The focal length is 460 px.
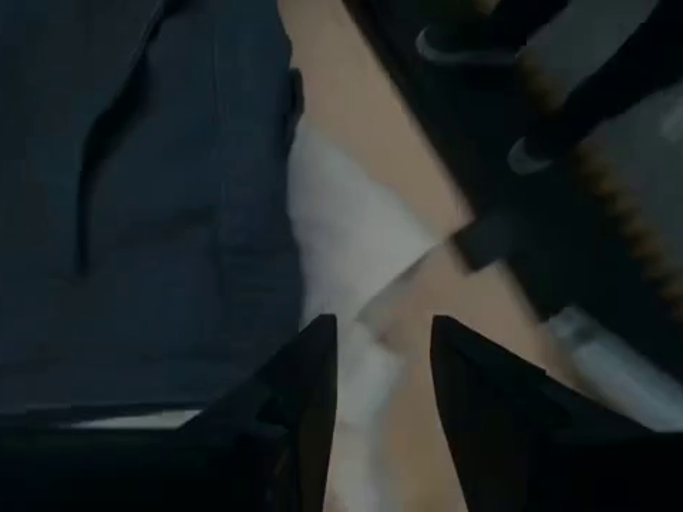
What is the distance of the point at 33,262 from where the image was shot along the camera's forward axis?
0.792ft

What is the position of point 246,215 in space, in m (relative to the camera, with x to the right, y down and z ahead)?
(-0.051, -0.022, 0.250)

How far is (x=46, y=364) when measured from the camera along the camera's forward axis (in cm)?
23.1

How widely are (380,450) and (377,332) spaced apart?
0.064 metres

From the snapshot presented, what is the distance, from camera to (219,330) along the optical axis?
242 mm

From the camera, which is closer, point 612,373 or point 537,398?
point 537,398

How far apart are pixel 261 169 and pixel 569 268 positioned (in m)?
0.195

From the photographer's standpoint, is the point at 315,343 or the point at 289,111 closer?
the point at 315,343

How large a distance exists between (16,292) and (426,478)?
239 mm

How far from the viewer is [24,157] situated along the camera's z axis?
24.9cm

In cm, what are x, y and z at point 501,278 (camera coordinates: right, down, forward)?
(9.6, 1.3, 27.4)

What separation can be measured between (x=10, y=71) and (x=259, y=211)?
0.518 feet

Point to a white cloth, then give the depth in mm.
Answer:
[345, 242], 264 mm

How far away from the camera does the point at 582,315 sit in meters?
0.277

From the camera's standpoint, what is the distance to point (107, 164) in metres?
0.259

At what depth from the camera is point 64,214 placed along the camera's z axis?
24.5 cm

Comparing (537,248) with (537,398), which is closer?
(537,398)

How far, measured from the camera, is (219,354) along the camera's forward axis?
24.0cm
